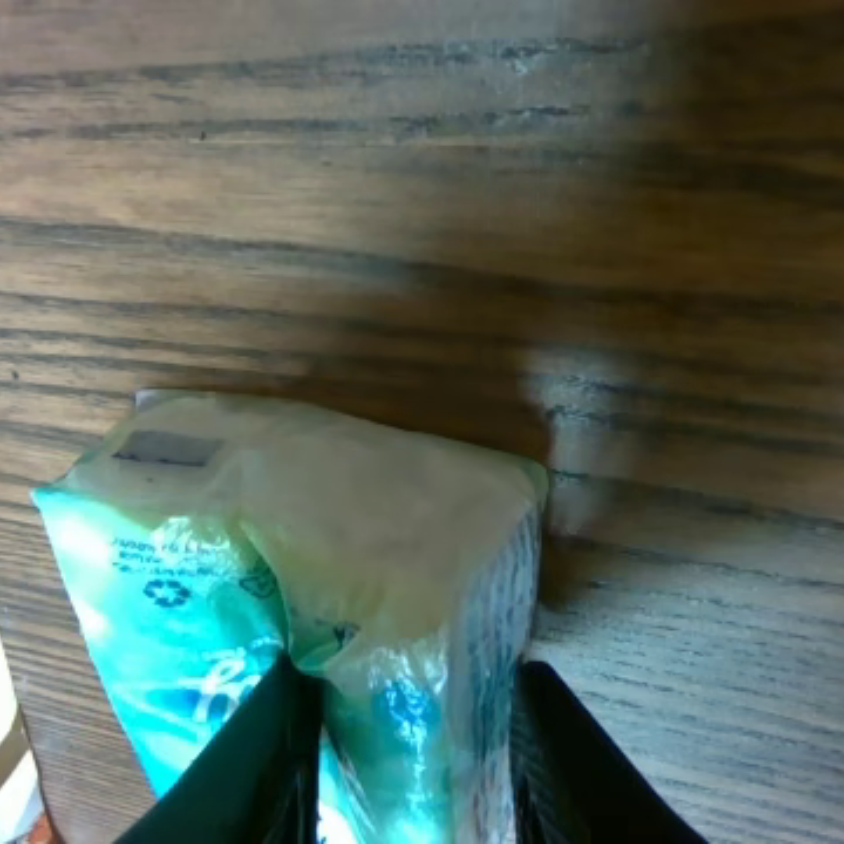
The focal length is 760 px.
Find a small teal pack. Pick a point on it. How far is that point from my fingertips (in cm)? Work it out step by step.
Where the fingertips would meet: at (432, 697), depth ≈ 9.5 cm
Small teal pack: at (270, 528), depth ≈ 7.7 cm
Forward = object depth - fingertip depth = 7.7 - 9.5 = -1.8 cm
Right of the fingertips ≈ -1.6 cm
Down from the fingertips ≈ -2.4 cm
Total distance = √(forward² + right² + down²) = √((-1.8)² + (-1.6)² + (-2.4)²) = 3.4 cm
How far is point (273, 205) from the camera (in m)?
0.076
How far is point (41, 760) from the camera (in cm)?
16.8
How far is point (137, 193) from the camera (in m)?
0.080
